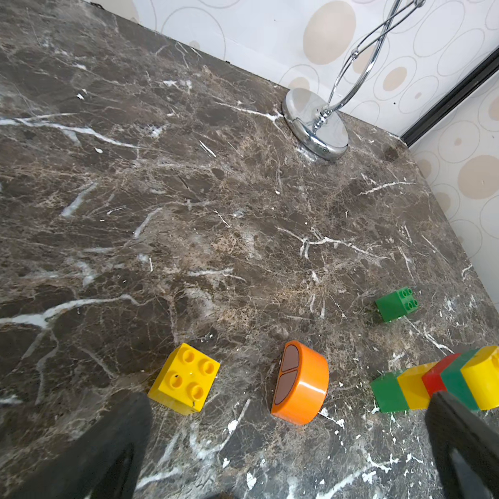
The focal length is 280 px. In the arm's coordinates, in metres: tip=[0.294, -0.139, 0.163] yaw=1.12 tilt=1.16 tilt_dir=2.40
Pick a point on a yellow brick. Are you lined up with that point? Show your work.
Yellow brick: at (180, 389)
Going straight down, the gripper lands at: (170, 434)
Gap right in the picture ≈ -0.009 m (measured parallel to the ground, though from here the point appears right of the landing spot)
Gap up in the picture ≈ 0.022 m
Picture right, in the arm's axes = (cos(yaw), sin(yaw)) = (cos(1.12), sin(1.12)) = (0.436, 0.900)
Picture up, in the arm's axes = (-sin(yaw), cos(yaw)) = (-0.900, 0.436)
Move = gap right * picture right + gap up * picture up = -0.009 * (0.436, 0.900) + 0.022 * (-0.900, 0.436) = (-0.024, 0.001) m
Target = tip + move = (0.294, -0.139) + (-0.024, 0.001) = (0.270, -0.138) m
Length of the move = sqrt((-0.024)^2 + 0.001^2) = 0.024 m
Lined up (within 0.02 m)? 0.024 >= 0.02, so no
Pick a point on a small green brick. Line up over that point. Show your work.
Small green brick: at (396, 304)
Going straight down, the gripper lands at: (170, 434)
Gap right in the picture ≈ 0.258 m
Gap up in the picture ≈ 0.146 m
Picture right, in the arm's axes = (cos(yaw), sin(yaw)) = (cos(1.12), sin(1.12)) = (0.436, 0.900)
Picture up, in the arm's axes = (-sin(yaw), cos(yaw)) = (-0.900, 0.436)
Move = gap right * picture right + gap up * picture up = 0.258 * (0.436, 0.900) + 0.146 * (-0.900, 0.436) = (-0.019, 0.296) m
Target = tip + move = (0.294, -0.139) + (-0.019, 0.296) = (0.275, 0.157) m
Length of the move = sqrt((-0.019)^2 + 0.296^2) = 0.297 m
Lined up before moving (within 0.02 m)? 0.297 >= 0.02, so no
